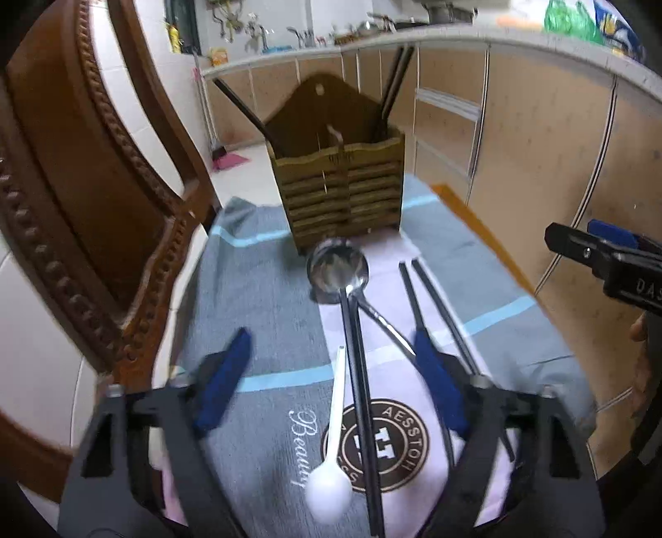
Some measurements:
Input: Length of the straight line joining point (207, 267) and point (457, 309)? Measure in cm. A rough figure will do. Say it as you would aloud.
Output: Twenty-nine centimetres.
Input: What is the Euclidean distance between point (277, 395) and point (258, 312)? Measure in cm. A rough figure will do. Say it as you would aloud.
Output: Ten centimetres.
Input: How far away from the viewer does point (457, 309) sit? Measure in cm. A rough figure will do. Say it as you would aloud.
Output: Twenty-three centimetres.
